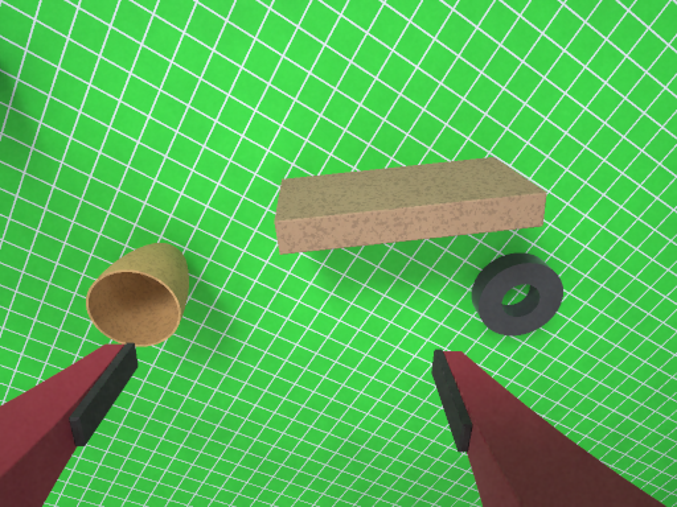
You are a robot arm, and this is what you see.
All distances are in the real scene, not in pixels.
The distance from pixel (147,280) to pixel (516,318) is 0.31 m.
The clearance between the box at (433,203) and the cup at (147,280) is 0.08 m.
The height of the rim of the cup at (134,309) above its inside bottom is 0.06 m.
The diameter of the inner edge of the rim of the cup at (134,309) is 0.06 m.
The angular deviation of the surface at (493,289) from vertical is 89 deg.
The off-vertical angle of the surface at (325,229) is 90 deg.
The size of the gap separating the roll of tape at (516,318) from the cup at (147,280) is 0.23 m.
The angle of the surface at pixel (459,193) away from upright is 0 deg.
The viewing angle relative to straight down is 26 deg.
